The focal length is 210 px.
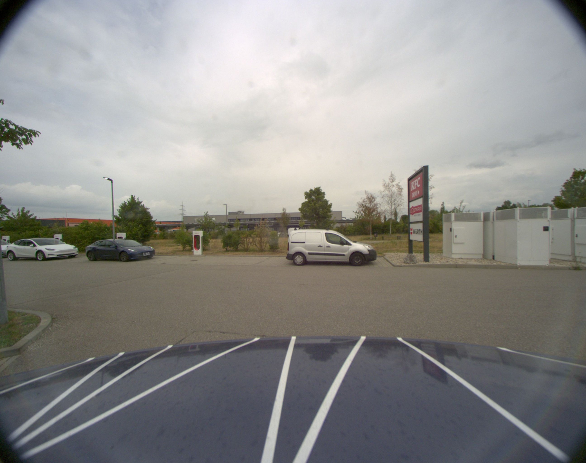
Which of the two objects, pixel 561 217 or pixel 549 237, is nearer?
pixel 549 237

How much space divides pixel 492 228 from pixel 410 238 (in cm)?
330

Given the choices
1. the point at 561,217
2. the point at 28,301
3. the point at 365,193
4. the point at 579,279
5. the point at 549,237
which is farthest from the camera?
the point at 365,193

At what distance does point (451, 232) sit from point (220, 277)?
11.1 meters

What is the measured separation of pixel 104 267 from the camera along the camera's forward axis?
1149 centimetres

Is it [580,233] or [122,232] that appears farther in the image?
[122,232]

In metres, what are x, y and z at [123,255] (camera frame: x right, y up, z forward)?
(-10.66, -1.33, 12.86)

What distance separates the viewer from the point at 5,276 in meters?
9.24

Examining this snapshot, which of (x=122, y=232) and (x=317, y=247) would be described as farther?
(x=122, y=232)

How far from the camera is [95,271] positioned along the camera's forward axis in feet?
33.9

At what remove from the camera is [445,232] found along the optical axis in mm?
10824

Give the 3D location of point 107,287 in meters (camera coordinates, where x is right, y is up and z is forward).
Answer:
(-6.30, -1.81, 6.95)

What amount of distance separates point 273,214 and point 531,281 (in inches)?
2973

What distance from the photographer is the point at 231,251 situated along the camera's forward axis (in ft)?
54.3

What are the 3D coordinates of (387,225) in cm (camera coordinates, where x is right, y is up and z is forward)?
(1518, 130, 3354)

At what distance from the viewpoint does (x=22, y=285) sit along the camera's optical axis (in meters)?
7.44

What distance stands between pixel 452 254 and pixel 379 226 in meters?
24.1

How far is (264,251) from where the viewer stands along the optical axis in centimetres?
1601

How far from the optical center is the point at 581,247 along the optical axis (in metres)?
8.35

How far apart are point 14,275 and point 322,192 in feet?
64.1

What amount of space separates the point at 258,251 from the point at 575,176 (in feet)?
85.3

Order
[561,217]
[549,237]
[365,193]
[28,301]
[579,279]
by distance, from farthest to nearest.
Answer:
[365,193] > [561,217] > [549,237] > [579,279] > [28,301]

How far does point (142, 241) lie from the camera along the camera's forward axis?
75.1 feet
